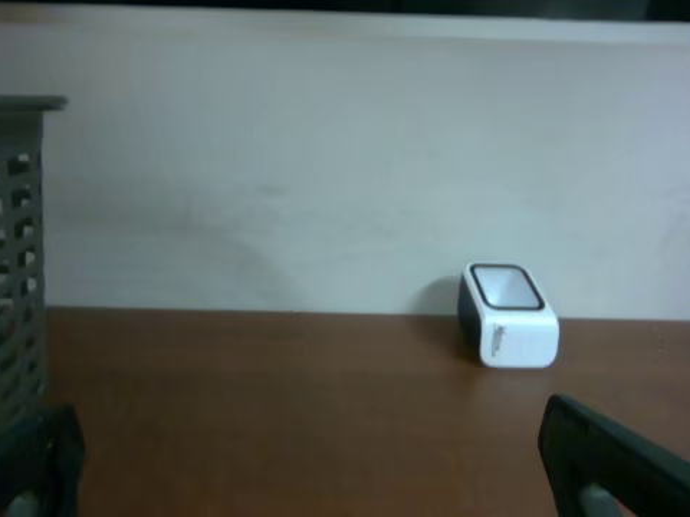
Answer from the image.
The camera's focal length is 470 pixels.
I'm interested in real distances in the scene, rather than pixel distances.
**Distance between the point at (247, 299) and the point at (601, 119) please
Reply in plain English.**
My estimate is 52.3 centimeters.

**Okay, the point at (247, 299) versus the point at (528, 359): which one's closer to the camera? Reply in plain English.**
The point at (528, 359) is closer to the camera.

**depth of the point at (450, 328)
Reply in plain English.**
The camera is 63.7 centimeters from the point at (450, 328).

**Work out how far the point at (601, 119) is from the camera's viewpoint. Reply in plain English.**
I'd say 61.5 centimeters.

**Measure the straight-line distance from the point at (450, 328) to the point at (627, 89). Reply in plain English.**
approx 37.4 centimeters

